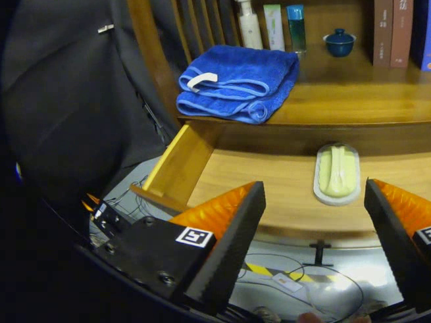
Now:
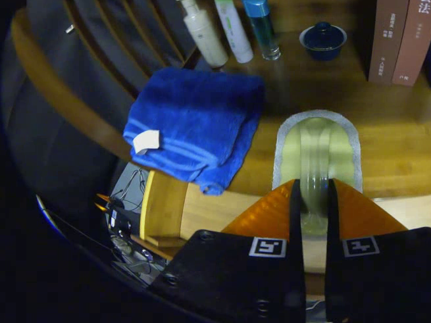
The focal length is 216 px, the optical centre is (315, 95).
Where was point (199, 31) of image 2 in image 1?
[249, 27]
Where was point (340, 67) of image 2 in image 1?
[352, 60]
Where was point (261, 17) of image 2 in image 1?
[298, 20]
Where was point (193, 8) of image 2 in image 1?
[248, 10]
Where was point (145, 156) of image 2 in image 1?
[194, 96]
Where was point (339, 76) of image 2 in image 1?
[351, 63]
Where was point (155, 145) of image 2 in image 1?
[213, 79]
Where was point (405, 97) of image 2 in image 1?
[402, 75]
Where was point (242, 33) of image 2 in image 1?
[281, 33]
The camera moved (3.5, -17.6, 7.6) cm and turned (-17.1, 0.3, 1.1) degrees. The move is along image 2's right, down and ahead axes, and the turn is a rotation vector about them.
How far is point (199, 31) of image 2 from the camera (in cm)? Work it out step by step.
Match in image 1: (249, 27)
Lens distortion: too large to triangulate
Depth by eye ≈ 30.6 cm
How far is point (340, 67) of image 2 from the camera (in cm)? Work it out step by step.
Match in image 1: (352, 60)
Lens distortion: too large to triangulate
Depth by eye ≈ 34.8 cm
